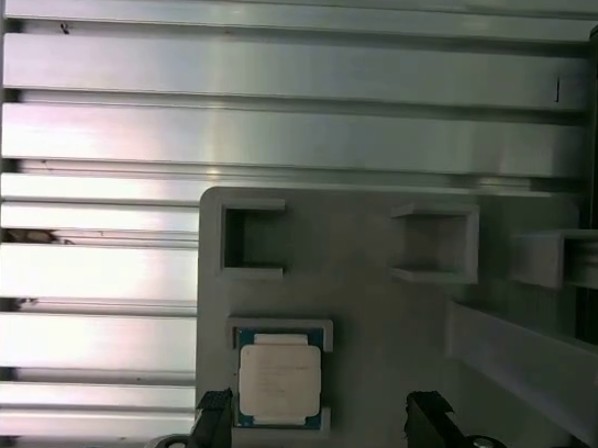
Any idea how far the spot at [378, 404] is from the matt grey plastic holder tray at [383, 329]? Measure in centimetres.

4.3 cm.

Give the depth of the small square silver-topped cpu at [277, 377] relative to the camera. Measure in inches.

8.9 in.

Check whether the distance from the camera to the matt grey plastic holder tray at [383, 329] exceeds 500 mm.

No.

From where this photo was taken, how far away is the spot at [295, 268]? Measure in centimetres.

24.4 cm.

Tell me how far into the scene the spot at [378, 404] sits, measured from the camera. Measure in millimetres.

244 mm.

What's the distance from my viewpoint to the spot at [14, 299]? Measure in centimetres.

24.5 cm.

